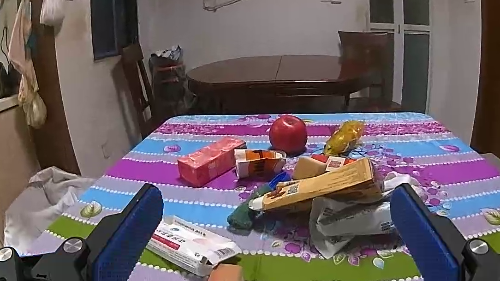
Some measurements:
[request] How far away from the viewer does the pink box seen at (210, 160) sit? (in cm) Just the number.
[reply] 47.8
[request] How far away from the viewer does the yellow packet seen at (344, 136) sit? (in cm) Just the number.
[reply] 56.2
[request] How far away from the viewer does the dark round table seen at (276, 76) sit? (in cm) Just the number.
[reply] 140.4
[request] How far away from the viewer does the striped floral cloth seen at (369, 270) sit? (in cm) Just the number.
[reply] 27.0
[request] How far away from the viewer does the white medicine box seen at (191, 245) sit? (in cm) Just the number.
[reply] 29.2
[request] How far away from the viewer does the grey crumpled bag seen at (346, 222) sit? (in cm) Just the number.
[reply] 31.3
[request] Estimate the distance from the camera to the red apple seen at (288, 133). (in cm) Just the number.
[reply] 55.3
